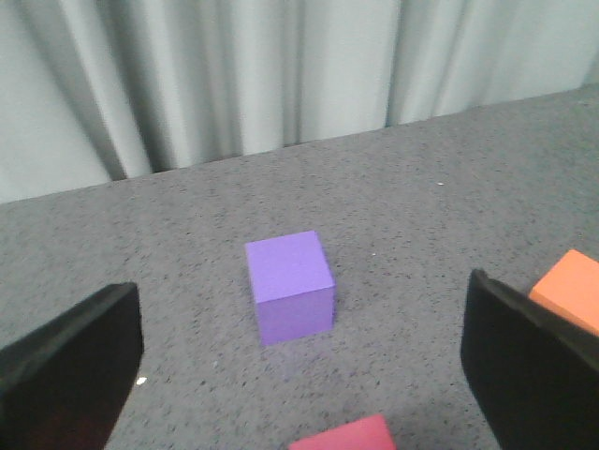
Input: Depth of pixel <577, 301> from the viewer? Use metres. Answer in JSON.
Output: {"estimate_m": 0.329}
Input: What distance separates pixel <542, 78> from pixel <316, 17>? Use metres. Answer in JSON.
Output: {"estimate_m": 0.348}
Input: Is pixel <446, 198> more distant from the camera than 0.7 m? Answer in JSON.
Output: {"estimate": false}
Input: I need the depth offset of pixel <278, 158> relative to pixel <79, 37>, please. Use metres. Answer in JSON.
Output: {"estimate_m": 0.123}
Input: closest to cam between pixel <316, 17> and pixel <542, 78>? Answer in JSON.
Output: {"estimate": "pixel <316, 17>"}
Input: distance from pixel <446, 198> to pixel <79, 37>? Use metres. Answer in JSON.
Output: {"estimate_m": 0.402}
Input: i need the depth for pixel <560, 267>
Use metres. Answer in JSON.
Output: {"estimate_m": 0.351}
